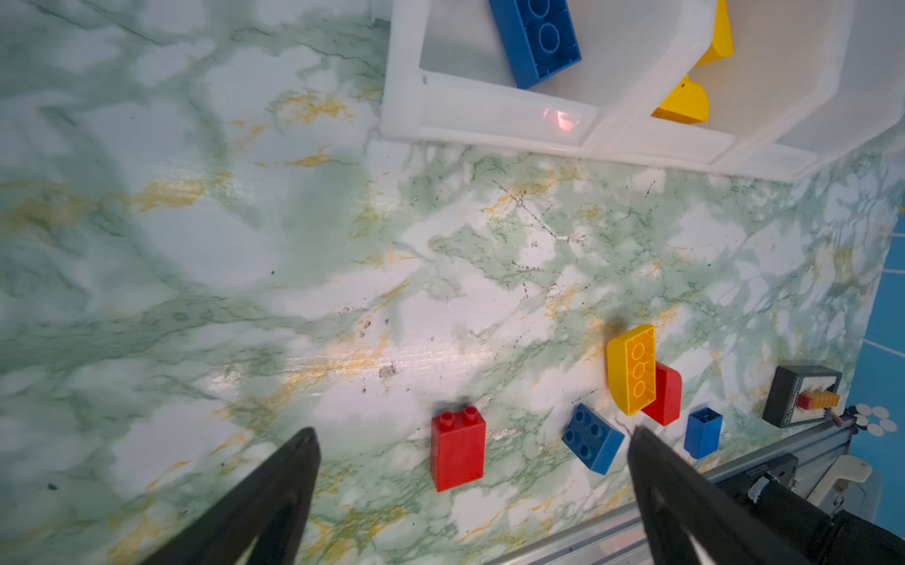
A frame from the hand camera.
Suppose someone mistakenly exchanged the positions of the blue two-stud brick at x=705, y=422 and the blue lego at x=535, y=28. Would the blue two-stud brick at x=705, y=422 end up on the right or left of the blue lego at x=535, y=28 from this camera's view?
left
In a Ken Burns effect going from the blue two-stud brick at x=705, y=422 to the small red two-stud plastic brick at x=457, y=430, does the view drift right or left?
left
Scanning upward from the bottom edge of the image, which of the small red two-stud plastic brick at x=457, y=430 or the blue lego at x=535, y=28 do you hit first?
the small red two-stud plastic brick
